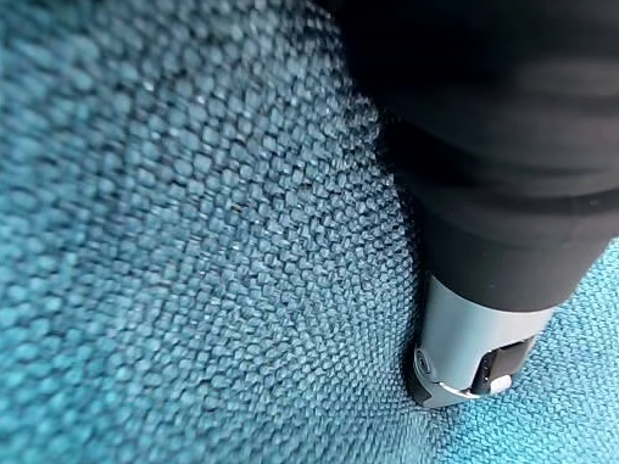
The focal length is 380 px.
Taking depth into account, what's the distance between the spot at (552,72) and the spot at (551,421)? Approximately 9.1 cm
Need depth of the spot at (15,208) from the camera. Approximately 4.9 cm
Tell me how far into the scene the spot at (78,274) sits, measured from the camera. Approximately 5.4 cm
